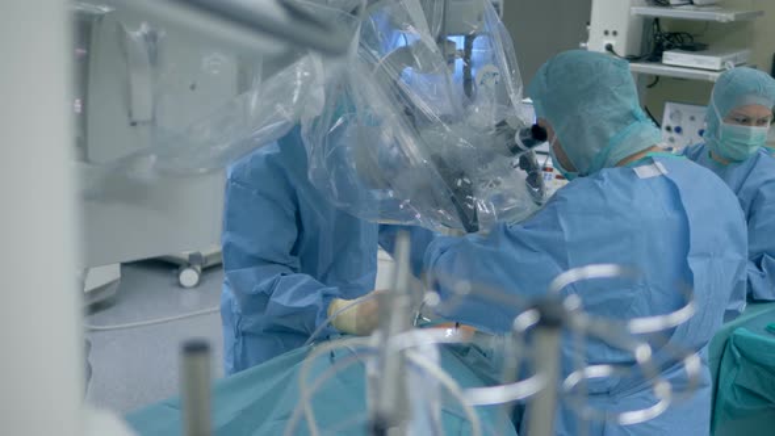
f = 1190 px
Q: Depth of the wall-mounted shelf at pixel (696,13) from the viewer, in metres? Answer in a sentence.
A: From where the picture was taken, the wall-mounted shelf at pixel (696,13) is about 4.5 m away.
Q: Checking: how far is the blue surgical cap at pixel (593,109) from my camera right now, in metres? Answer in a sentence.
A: The estimated depth of the blue surgical cap at pixel (593,109) from the camera is 2.7 m.
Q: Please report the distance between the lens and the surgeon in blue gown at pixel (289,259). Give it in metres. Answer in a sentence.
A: The distance between the lens and the surgeon in blue gown at pixel (289,259) is 2.9 m.
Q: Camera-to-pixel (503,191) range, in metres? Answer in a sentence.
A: Pixel (503,191) is at a depth of 2.6 m.
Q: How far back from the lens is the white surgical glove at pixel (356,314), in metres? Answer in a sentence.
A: The white surgical glove at pixel (356,314) sits 2.7 m from the camera.
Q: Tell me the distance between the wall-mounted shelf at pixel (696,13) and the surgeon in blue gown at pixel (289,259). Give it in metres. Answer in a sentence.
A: Measured in 3D, the distance from the wall-mounted shelf at pixel (696,13) to the surgeon in blue gown at pixel (289,259) is 2.3 m.
